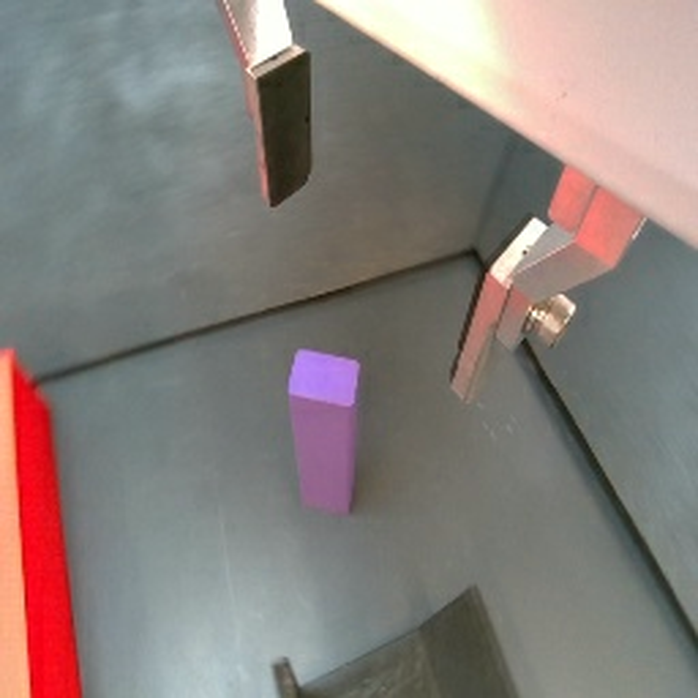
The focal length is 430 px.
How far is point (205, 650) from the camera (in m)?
0.24
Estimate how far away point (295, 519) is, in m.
0.28
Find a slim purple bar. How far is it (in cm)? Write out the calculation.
Position in the image: (325, 432)
Endpoints: (293, 430), (355, 433)
Span in pixels = √((355 − 293)² + (433 − 430)²) = 62 px
Actual span ≈ 3.3 cm
Distance from the camera = focal length × actual span / span in pixels = 430 × 3.3 / 62 = 22.9 cm
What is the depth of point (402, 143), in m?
0.36
